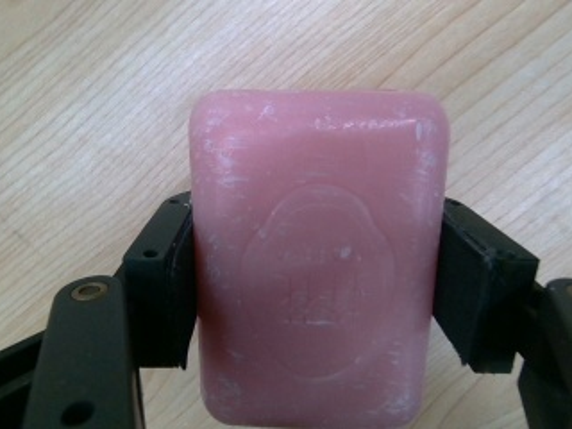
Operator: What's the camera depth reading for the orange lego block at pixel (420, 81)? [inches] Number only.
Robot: Can't see any orange lego block.
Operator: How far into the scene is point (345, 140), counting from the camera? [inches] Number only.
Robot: 2.8
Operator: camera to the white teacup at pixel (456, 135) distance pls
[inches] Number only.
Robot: No white teacup in view.
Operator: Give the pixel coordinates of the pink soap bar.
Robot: (319, 152)
